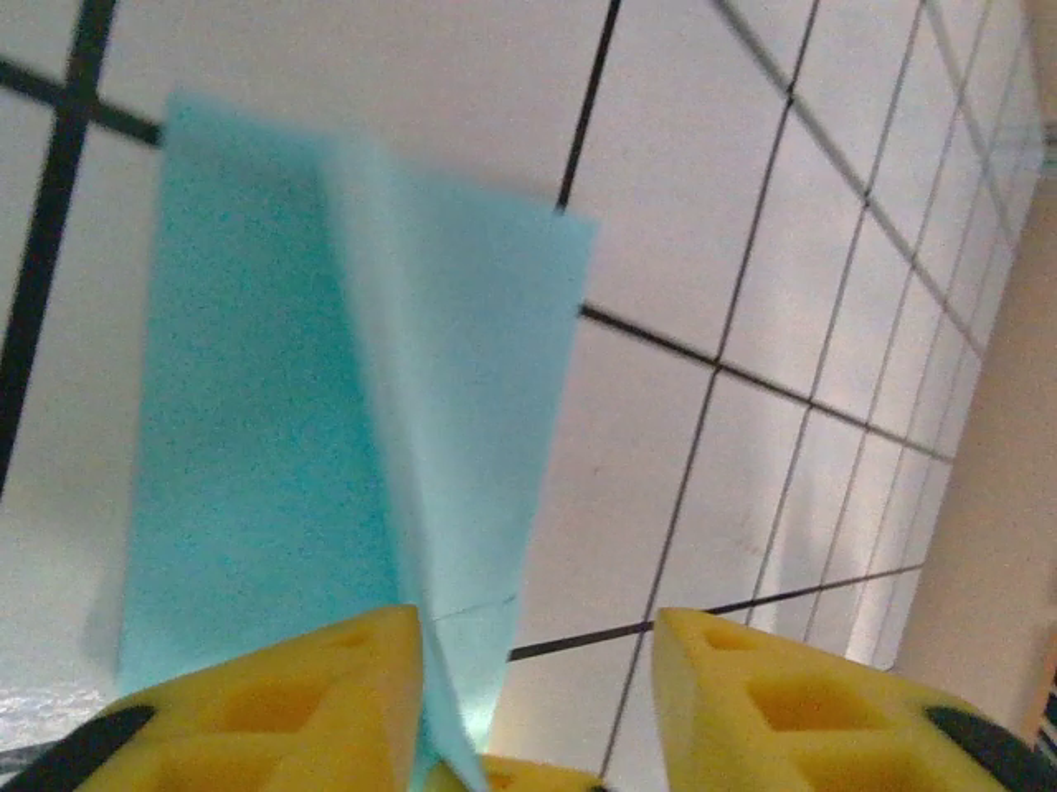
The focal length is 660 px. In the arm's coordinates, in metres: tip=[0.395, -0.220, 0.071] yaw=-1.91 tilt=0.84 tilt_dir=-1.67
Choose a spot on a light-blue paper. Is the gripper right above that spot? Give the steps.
Light-blue paper: pixel (360, 317)
Spot straight below the gripper: (321, 512)
Error right in the image: about 0.012 m
Error up in the image: about 0.039 m
Image right, in the arm's axes = (cos(yaw), sin(yaw)) = (cos(-1.91), sin(-1.91)) = (-0.333, -0.943)
Image up, in the arm's axes = (-sin(yaw), cos(yaw)) = (0.943, -0.333)
Move = error right * image right + error up * image up = 0.012 * (-0.333, -0.943) + 0.039 * (0.943, -0.333) = (0.033, -0.024) m
Goal = tip + move = (0.395, -0.220) + (0.033, -0.024) = (0.428, -0.244) m
Length of the move = sqrt(0.033^2 + (-0.024)^2) = 0.041 m
Lined up (within 0.02 m)? 0.041 >= 0.02, so no
